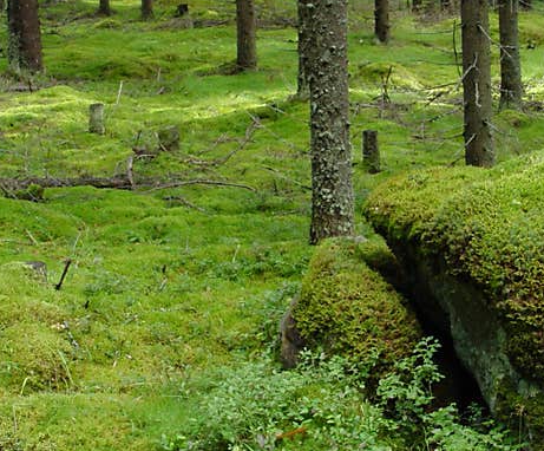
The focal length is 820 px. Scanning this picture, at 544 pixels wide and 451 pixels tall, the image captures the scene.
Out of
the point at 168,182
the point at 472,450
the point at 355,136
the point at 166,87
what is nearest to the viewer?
the point at 472,450

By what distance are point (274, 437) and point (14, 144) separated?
9.64m

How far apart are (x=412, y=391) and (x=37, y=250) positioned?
505 cm

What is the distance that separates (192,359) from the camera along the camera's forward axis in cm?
651

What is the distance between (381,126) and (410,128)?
546 millimetres

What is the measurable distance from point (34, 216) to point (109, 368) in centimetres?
371

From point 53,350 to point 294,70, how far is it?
13.7 metres

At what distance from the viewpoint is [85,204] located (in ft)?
34.2

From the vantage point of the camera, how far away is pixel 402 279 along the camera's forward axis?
235 inches

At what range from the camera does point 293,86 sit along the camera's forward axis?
693 inches

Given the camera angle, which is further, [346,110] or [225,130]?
[225,130]

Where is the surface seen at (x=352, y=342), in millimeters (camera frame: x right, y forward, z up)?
(546, 5512, -797)

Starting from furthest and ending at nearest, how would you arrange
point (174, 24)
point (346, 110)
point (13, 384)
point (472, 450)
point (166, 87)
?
point (174, 24)
point (166, 87)
point (346, 110)
point (13, 384)
point (472, 450)

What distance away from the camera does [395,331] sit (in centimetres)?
554

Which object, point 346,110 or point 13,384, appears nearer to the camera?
point 13,384

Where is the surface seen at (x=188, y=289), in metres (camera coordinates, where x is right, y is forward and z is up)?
(-0.78, 7.81, -0.60)

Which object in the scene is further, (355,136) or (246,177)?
(355,136)

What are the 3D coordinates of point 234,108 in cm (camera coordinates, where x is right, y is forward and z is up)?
(-72, 1603, 228)

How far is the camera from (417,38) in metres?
23.0

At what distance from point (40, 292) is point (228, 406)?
3044 millimetres

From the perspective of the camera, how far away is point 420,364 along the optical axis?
5384 mm

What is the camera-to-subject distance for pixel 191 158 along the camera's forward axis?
502 inches

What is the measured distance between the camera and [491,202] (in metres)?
4.98
